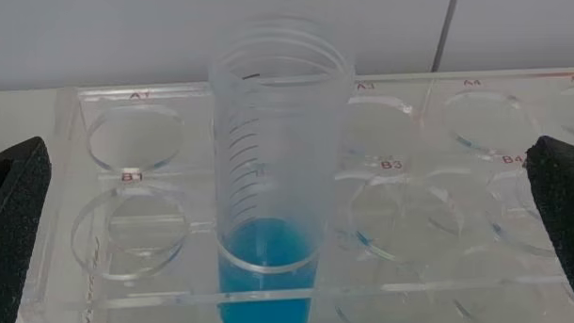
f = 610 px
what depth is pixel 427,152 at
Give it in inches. about 10.9 inches
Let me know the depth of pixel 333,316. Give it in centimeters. about 22.1 centimeters
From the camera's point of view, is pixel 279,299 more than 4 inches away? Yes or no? yes
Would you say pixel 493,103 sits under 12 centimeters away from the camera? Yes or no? no
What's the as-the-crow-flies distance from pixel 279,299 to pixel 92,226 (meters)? about 0.081 meters
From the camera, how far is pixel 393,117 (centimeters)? about 29.0 centimeters
